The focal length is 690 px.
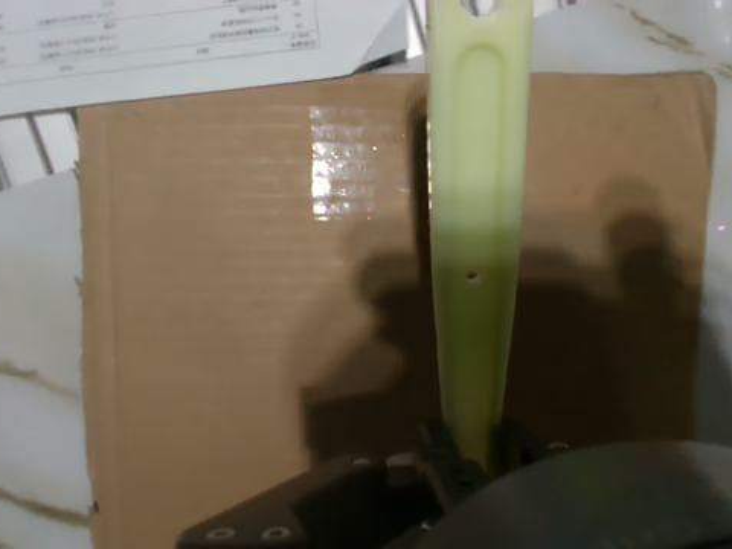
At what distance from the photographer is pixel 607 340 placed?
33.3cm

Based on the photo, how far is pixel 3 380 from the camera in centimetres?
32.3

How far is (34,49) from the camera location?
307 mm

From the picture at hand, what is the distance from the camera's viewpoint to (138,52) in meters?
0.310

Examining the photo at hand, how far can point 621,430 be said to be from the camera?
1.112ft

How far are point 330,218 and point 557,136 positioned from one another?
0.370 ft

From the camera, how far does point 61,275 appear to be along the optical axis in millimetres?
319

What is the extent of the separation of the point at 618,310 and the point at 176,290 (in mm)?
210

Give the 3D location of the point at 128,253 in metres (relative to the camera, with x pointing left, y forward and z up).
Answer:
(0.110, 0.318, 0.010)

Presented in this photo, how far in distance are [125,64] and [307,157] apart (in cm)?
9.1

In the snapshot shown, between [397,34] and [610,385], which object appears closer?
[397,34]

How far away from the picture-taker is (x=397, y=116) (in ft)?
1.043

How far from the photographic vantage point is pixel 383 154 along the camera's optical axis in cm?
31.8

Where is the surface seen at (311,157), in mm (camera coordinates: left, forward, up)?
(25, 317, 54)

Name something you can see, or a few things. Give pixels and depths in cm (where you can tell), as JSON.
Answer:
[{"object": "cardboard", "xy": [206, 305], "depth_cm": 32.1}, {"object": "handle", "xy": [479, 214]}]

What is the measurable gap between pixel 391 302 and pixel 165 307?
0.106 metres
